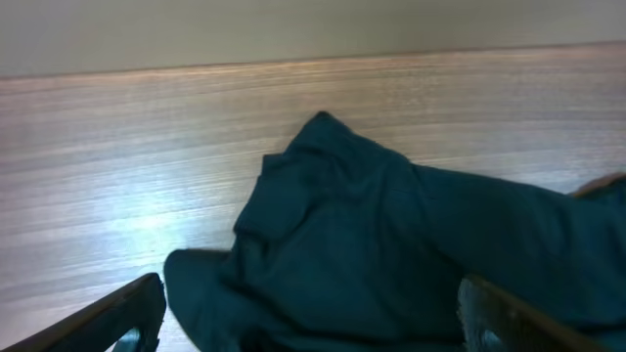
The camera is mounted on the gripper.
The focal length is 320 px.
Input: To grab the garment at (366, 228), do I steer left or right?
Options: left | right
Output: right
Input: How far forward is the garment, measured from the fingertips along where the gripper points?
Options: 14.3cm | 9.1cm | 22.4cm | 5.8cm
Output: 22.4cm
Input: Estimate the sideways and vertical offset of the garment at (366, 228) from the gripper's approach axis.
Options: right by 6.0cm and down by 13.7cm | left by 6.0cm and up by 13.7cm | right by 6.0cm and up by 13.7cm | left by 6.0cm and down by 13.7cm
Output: right by 6.0cm and down by 13.7cm
